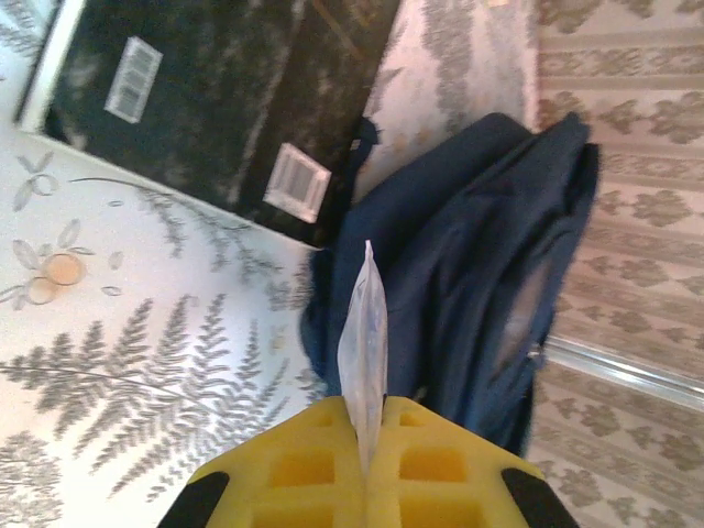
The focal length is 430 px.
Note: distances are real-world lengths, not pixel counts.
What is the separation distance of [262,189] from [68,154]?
0.248 ft

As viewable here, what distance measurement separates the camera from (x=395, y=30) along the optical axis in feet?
0.896

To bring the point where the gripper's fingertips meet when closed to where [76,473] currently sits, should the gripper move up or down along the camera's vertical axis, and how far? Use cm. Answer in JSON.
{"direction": "down", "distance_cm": 5.1}

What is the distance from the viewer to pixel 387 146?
297 mm

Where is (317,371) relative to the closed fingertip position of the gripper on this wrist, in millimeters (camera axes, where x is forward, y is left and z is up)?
(158, 24, -28)

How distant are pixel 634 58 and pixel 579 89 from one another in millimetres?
67

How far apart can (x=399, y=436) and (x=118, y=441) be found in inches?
6.43

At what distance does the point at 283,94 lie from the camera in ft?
0.631

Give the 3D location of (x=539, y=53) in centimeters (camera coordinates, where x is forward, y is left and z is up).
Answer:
(53.3, -23.1, 26.6)

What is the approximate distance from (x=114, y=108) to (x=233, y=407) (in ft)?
0.536

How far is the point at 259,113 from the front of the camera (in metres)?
0.184

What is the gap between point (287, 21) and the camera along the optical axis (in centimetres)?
18.4

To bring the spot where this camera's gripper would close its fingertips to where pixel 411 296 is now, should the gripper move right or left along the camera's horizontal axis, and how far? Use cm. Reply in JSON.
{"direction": "right", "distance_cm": 2.6}

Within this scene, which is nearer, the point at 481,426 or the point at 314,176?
the point at 314,176

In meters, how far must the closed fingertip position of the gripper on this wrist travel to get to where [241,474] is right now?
0.036

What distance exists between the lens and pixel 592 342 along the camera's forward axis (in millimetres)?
899

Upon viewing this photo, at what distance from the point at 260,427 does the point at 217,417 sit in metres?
0.038

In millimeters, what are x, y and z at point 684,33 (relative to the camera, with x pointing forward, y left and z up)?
(445, -344, 242)

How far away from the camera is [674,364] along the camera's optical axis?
0.811m

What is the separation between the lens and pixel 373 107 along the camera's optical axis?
273 millimetres

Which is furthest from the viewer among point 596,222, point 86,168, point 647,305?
point 647,305

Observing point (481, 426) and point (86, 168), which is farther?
point (481, 426)

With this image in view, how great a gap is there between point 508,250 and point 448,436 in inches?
6.19

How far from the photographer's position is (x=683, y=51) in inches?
17.97

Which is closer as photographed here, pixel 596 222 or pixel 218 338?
pixel 218 338

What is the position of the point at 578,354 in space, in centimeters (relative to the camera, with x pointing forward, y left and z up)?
(92.6, -48.4, -19.6)

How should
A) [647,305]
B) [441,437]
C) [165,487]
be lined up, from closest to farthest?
[441,437] < [165,487] < [647,305]
